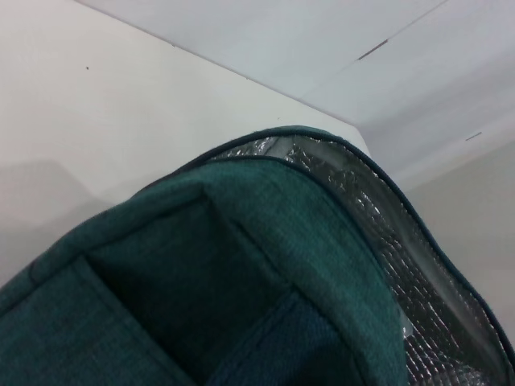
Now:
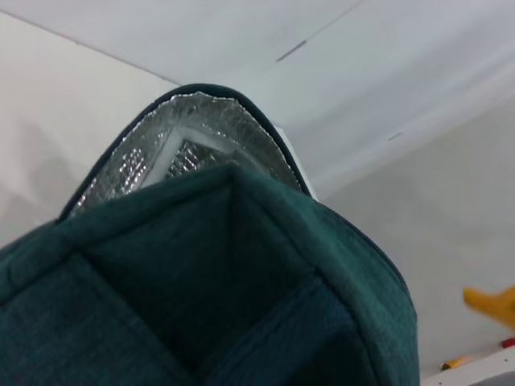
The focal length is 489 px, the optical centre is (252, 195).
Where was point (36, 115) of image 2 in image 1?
[153, 123]
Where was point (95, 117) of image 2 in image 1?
[200, 123]
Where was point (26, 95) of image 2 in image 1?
[145, 104]
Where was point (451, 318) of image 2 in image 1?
out of view
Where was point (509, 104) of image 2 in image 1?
out of view
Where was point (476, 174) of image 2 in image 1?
out of view
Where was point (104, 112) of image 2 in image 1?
[207, 119]
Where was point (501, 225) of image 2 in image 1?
out of view
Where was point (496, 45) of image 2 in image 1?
out of view
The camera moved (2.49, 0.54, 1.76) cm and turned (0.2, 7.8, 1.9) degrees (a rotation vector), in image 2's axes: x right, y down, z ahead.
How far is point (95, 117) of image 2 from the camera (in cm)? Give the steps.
In image 1: (200, 123)
Lens distortion: small
Without the rotation = (200, 123) rotated by (-0.2, -7.8, -1.9) degrees = (129, 126)
Shift in x = 129 - 95 = 34 px
Pixels from centre = 129 - 252 = -123 px
Depth = (focal length × move right - pixels from centre × move ahead) / shift = (489 × 2.49 - (-123) × 1.76) / 34 = (1217.61 - (-216.48)) / 34 = 1434.09 / 34 = 42.2 cm
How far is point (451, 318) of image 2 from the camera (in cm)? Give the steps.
In image 1: out of view, so can't triangulate
Depth ≈ 147.1 cm
